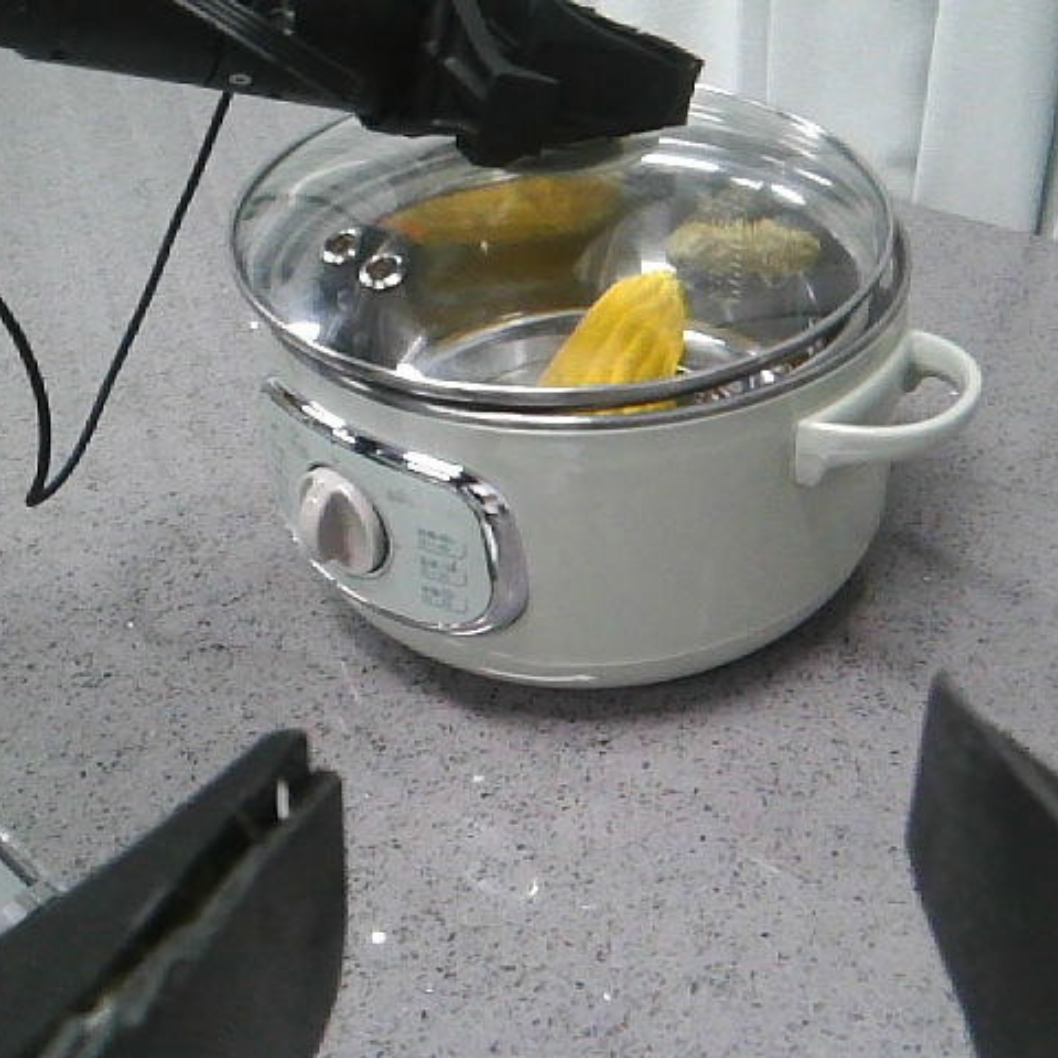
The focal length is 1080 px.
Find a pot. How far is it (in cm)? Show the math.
Pixel: (594, 534)
Edges: (265, 423), (970, 358)
Size in pixels = sqrt((970 - 265)^2 + (423 - 358)^2) = 708 px
Actual size ≈ 24.0 cm
Depth = focal length * actual size / size in pixels = 1080 * 24.0 / 708 = 36.6 cm
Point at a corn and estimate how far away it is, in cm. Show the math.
Pixel: (530, 208)
Edges: (497, 183), (505, 242)
Size in pixels = sqrt((505 - 497)^2 + (242 - 183)^2) = 60 px
Actual size ≈ 2.5 cm
Depth = focal length * actual size / size in pixels = 1080 * 2.5 / 60 = 45.0 cm
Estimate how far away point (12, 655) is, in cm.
43.7
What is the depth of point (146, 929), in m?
0.077
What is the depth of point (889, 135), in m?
0.723
